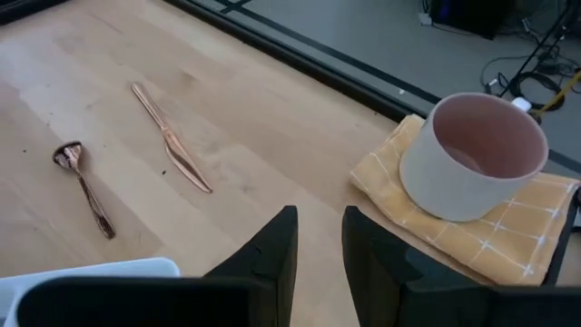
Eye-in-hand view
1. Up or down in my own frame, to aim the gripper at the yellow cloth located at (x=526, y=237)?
Down
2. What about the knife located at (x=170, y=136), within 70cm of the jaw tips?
Yep
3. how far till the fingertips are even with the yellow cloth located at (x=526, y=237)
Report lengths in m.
0.125m
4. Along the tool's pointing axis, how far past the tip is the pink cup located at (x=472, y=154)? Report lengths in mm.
197mm
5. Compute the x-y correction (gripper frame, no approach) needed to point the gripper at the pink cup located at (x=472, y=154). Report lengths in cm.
Right 18.0cm / down 4.3cm
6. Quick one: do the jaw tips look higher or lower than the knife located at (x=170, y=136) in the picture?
Lower
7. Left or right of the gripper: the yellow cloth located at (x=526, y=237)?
Right
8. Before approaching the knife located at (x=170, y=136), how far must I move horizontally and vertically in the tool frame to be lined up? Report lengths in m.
Left 0.167m / down 0.042m
